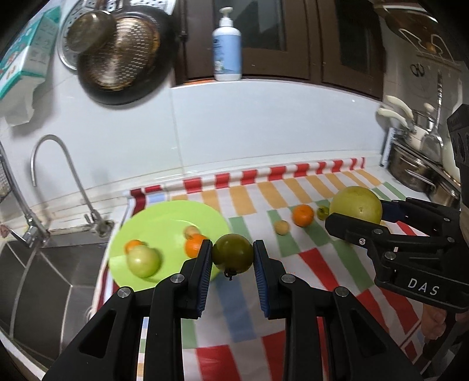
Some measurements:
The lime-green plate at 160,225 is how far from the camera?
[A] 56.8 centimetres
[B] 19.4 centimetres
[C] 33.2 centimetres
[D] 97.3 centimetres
C
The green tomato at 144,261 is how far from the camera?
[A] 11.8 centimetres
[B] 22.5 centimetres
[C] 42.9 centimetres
B
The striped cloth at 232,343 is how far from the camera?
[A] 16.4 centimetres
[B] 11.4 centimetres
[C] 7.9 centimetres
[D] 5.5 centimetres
A
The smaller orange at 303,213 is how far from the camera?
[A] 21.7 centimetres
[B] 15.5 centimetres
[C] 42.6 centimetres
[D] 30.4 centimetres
D
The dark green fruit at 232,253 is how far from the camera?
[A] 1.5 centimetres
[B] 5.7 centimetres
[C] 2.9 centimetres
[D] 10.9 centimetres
D
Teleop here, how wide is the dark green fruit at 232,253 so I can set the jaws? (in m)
0.027 metres
